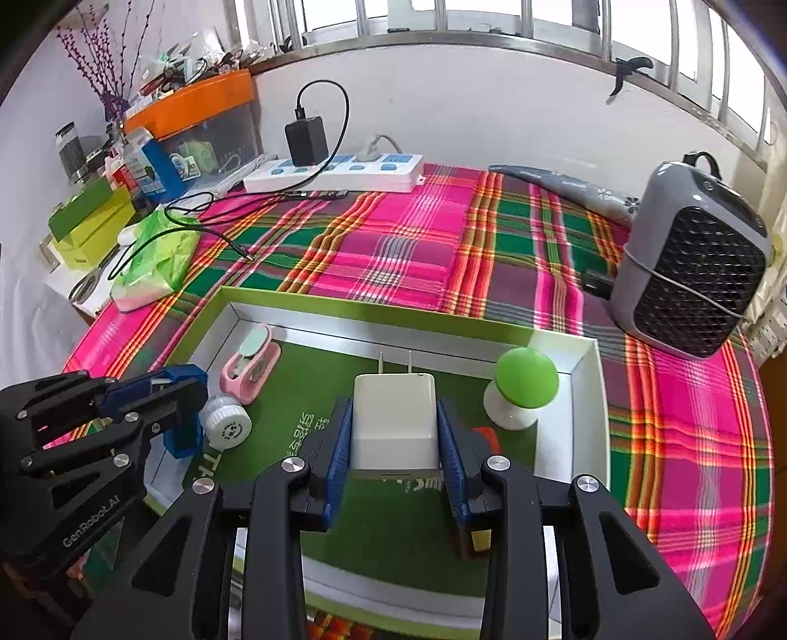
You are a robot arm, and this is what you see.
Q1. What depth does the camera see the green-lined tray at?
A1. approx. 16.8 cm

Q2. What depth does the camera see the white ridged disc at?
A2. approx. 13.5 cm

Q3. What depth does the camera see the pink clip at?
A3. approx. 15.8 cm

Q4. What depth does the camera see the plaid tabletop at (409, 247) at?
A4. approx. 24.3 cm

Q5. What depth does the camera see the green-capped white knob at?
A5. approx. 12.8 cm

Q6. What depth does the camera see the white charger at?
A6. approx. 10.6 cm

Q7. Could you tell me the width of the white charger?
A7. approx. 3.0 cm

